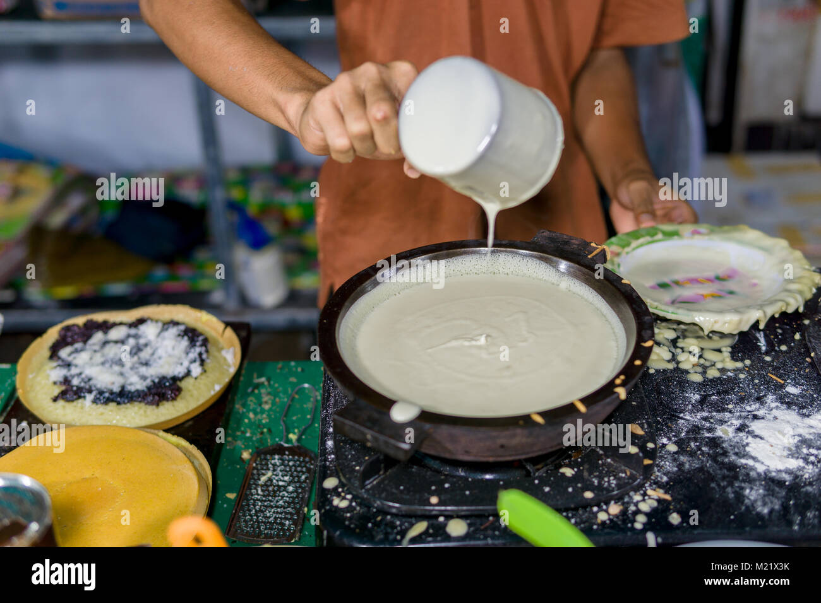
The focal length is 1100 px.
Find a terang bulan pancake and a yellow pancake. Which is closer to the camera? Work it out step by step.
Terang bulan pancake: at (483, 339), depth ~ 91.1 cm
Yellow pancake: at (133, 412), depth ~ 103.1 cm
Comparison: 91.1 < 103.1
Answer: terang bulan pancake
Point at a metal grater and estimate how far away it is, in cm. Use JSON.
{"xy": [276, 488], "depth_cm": 94.7}
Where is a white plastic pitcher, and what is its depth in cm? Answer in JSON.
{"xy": [479, 132], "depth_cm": 82.3}
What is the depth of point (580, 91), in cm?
132.3
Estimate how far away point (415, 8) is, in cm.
115.1
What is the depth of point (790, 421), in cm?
88.6
